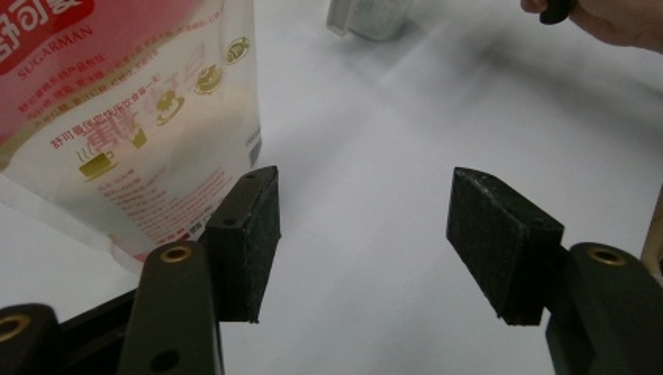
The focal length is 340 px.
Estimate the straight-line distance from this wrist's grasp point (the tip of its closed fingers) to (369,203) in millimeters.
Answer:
159

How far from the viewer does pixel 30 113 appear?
0.322ft

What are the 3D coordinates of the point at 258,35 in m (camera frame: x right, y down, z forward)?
(-0.071, -0.148, 0.328)

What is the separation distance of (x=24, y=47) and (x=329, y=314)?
20.1 cm

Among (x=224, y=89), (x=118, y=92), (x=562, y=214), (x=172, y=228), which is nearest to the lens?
(x=118, y=92)

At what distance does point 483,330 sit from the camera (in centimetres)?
24.2

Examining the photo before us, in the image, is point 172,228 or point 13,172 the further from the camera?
point 172,228

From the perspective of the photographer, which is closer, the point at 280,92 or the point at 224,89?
the point at 224,89

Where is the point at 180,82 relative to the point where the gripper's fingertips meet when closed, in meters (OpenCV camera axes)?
(-0.071, -0.045, 0.025)

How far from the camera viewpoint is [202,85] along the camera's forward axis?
0.486ft

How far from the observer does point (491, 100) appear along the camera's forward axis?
341 mm

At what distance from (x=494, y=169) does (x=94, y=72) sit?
11.75 inches

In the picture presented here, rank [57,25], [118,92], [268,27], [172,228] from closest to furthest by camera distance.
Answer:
1. [57,25]
2. [118,92]
3. [172,228]
4. [268,27]

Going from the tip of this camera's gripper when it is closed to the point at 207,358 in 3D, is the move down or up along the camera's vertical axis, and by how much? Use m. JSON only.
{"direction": "down", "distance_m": 0.023}

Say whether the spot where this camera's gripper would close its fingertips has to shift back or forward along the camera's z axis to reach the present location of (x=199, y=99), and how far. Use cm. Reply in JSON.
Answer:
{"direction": "forward", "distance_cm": 3.9}

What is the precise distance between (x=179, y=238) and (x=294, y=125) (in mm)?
133

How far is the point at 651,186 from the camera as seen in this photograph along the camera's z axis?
328 mm

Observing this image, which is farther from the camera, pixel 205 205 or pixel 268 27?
pixel 268 27

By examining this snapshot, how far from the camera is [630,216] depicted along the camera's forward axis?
0.309 metres

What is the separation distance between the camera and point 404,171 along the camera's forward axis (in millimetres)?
288

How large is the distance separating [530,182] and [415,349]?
0.186 metres

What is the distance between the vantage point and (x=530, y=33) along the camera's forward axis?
0.396m

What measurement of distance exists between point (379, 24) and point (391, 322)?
0.274 metres

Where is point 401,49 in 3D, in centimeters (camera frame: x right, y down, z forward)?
(7.2, -14.4, 35.2)

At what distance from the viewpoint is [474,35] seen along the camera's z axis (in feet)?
1.249

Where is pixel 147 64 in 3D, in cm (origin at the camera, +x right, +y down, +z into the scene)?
(-6.5, -4.4, 12.0)

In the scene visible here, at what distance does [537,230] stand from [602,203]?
31.4 centimetres
